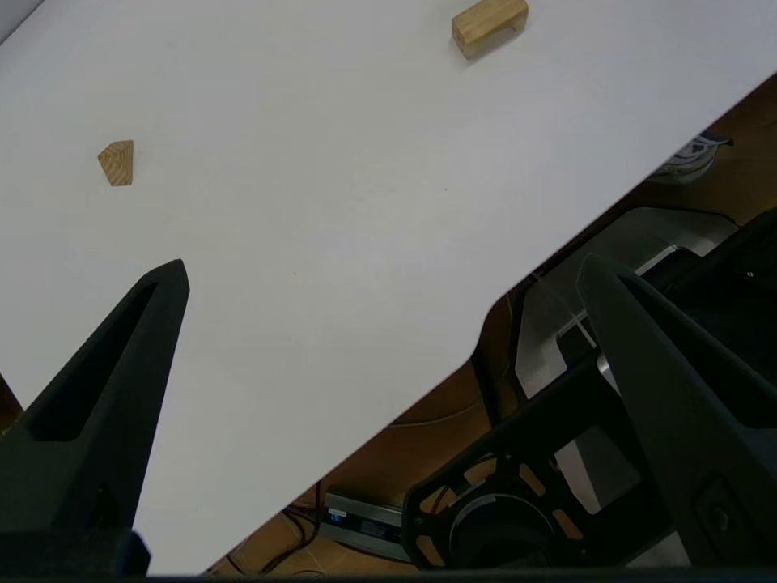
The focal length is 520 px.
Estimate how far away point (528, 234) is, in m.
0.462
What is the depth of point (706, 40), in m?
0.443
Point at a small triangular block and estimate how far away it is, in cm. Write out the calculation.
Pixel: (115, 156)
Opposite edges: (115, 142), (115, 185)
Apparent size = 185 - 142 = 43 px
True size ~ 4.4 cm
Distance from the camera = focal length * true size / apparent size = 520 * 4.4 / 43 = 53.2 cm
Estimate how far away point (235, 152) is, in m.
0.520
